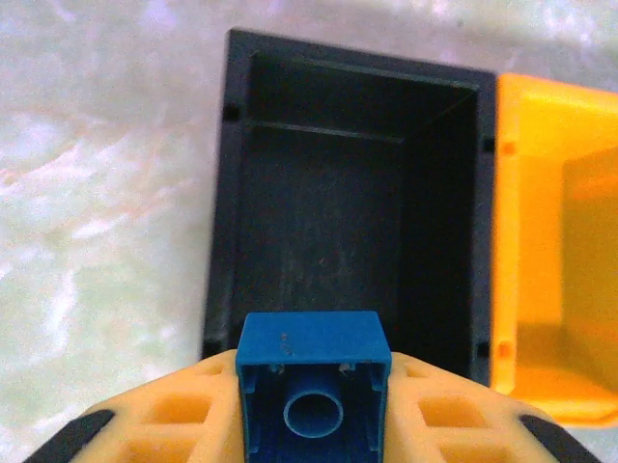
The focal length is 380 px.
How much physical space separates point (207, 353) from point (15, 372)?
0.429 ft

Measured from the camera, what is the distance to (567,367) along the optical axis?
24.6cm

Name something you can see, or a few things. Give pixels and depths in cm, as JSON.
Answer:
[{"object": "black bin", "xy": [220, 193], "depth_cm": 14.3}, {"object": "blue lego", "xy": [314, 340], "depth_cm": 7.8}]

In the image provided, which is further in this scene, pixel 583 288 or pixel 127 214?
pixel 583 288

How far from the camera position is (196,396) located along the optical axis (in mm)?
68

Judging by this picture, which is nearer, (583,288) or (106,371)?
(106,371)

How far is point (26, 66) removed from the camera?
0.204m

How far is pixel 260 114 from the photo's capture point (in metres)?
0.210

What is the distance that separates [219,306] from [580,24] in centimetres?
32.4

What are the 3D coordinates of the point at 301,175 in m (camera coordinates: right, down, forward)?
(-0.004, -0.034, 0.227)

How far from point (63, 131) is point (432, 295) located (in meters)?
0.217

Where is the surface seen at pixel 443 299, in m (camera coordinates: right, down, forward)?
(0.065, 0.033, 0.184)

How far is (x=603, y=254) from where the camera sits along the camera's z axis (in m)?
0.231

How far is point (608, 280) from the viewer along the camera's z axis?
0.741 feet

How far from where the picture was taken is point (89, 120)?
20.9 cm

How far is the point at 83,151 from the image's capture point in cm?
20.7

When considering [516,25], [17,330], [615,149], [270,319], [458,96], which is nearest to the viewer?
[270,319]

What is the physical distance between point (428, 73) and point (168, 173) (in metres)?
0.146
